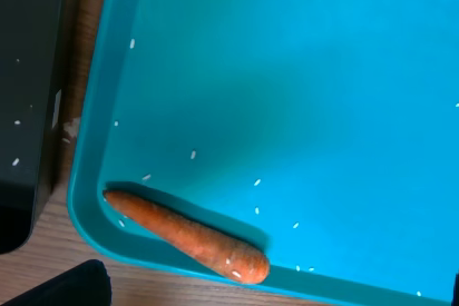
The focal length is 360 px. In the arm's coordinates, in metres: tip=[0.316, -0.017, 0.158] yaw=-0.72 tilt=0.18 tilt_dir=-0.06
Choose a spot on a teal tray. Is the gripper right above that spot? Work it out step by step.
Teal tray: pixel (404, 84)
Where the gripper would land: (246, 122)
Offset right in the picture ≈ 0.110 m
Offset up in the picture ≈ 0.026 m
Picture right, in the arm's axes = (cos(yaw), sin(yaw)) = (cos(-0.72), sin(-0.72)) = (0.752, -0.659)
Picture up, in the arm's axes = (-sin(yaw), cos(yaw)) = (0.659, 0.752)
Move = offset right × picture right + offset up × picture up = 0.110 × (0.752, -0.659) + 0.026 × (0.659, 0.752) = (0.100, -0.053) m
New position = tip + move = (0.316, -0.017) + (0.100, -0.053) = (0.416, -0.070) m
Length of the move = √(0.100² + (-0.053)²) = 0.113 m
Lined up (within 0.02 m)? 0.113 ≥ 0.02, so no
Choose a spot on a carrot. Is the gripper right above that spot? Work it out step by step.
Carrot: pixel (223, 253)
Where the gripper would land: (246, 122)
Offset right in the picture ≈ -0.019 m
Offset up in the picture ≈ -0.090 m
Picture right, in the arm's axes = (cos(yaw), sin(yaw)) = (cos(-0.72), sin(-0.72)) = (0.752, -0.659)
Picture up, in the arm's axes = (-sin(yaw), cos(yaw)) = (0.659, 0.752)
Move = offset right × picture right + offset up × picture up = -0.019 × (0.752, -0.659) + (-0.090) × (0.659, 0.752) = (-0.074, -0.055) m
New position = tip + move = (0.316, -0.017) + (-0.074, -0.055) = (0.242, -0.072) m
Length of the move = √((-0.074)² + (-0.055)²) = 0.092 m
Lined up (within 0.02 m)? 0.092 ≥ 0.02, so no
